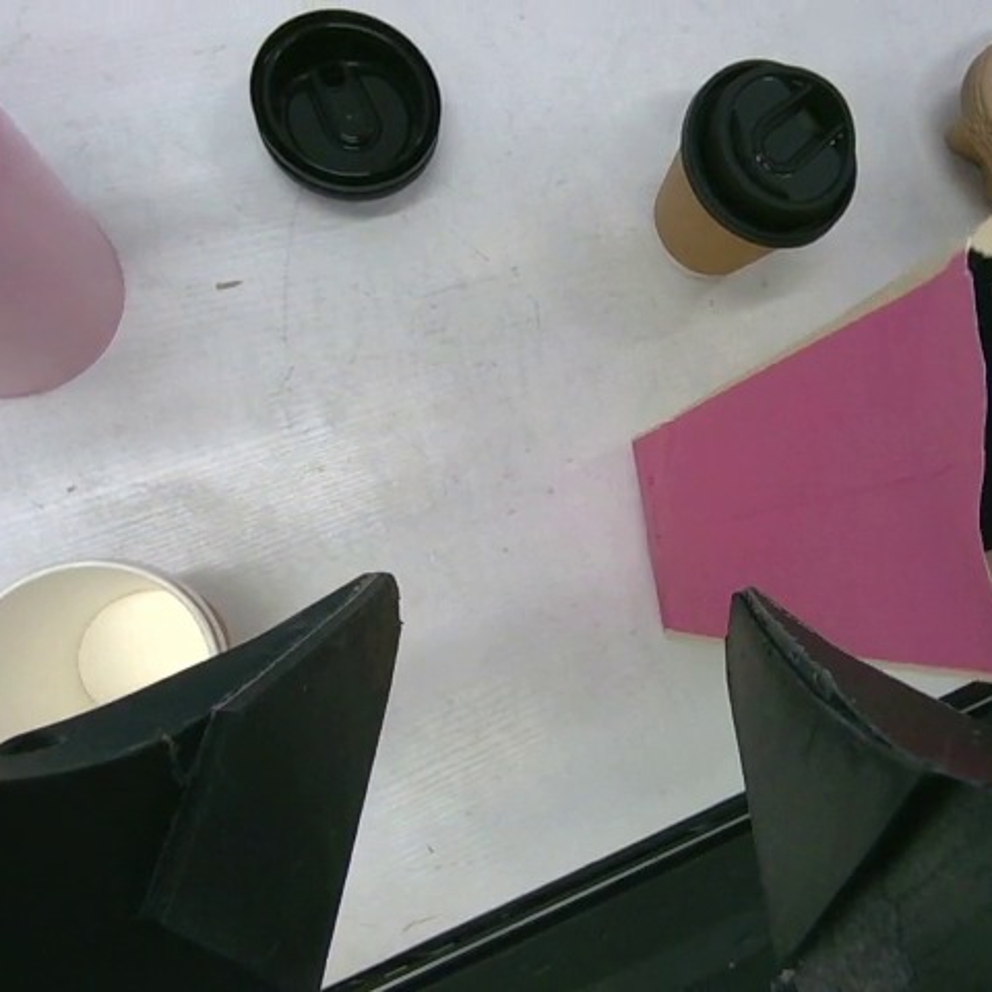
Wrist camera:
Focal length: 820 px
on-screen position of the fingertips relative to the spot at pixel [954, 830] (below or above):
above
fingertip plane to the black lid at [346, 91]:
34 cm
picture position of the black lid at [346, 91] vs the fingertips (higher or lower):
higher
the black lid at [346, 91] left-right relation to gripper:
left
